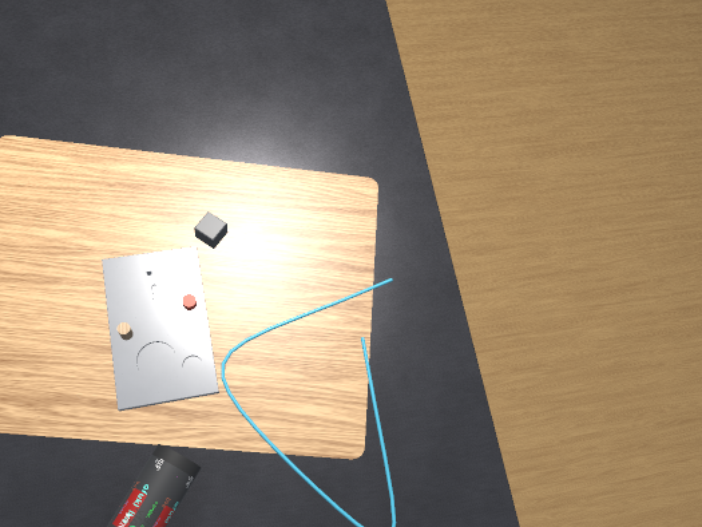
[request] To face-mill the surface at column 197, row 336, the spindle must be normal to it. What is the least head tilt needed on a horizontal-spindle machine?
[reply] 90 deg
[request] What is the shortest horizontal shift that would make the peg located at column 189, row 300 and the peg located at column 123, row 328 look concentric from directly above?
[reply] 9.0 centimeters
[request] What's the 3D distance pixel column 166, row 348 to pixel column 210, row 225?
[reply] 17.9 centimeters
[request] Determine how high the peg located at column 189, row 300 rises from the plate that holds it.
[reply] 1.5 centimeters
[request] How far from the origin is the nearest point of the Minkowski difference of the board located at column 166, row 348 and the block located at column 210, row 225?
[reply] 1.3 centimeters
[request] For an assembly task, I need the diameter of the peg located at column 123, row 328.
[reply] 1.6 centimeters
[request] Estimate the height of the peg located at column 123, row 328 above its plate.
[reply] 2.6 centimeters
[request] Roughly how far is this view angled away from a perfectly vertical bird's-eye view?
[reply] 23 deg
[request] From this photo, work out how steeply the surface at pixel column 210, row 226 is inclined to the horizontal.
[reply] 1 deg
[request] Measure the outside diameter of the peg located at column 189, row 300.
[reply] 1.8 centimeters
